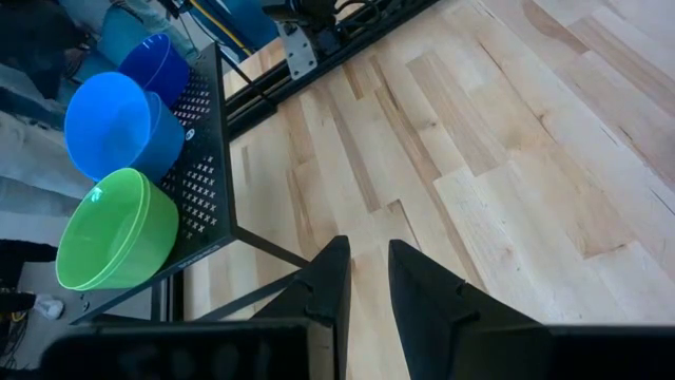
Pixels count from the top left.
<question>Next: the spot at pixel (531, 335) or the spot at pixel (502, 184), which is closer to the camera?</question>
<answer>The spot at pixel (531, 335).</answer>
<question>What's the as-the-crow-flies distance from the spot at pixel (591, 225) to the spot at pixel (373, 302)? Roughly is fine.</question>
<answer>Roughly 9 inches.</answer>
<question>is the spot at pixel (653, 230) further away than 20 inches from cam</question>
<answer>Nope.</answer>
<question>The spot at pixel (102, 191) from the spot at pixel (431, 308), distance? Roughly is fine.</question>
<answer>Roughly 15 inches.</answer>
<question>What's the distance to the spot at pixel (591, 225) from the camera position? Roughly is fine.</question>
<answer>Roughly 12 inches.</answer>
<question>What's the distance from my viewpoint to the spot at pixel (102, 191)? Roughly is fine.</question>
<answer>Roughly 14 inches.</answer>
<question>The spot at pixel (373, 302) and the spot at pixel (431, 308): which is further from the camera?</question>
<answer>The spot at pixel (373, 302).</answer>
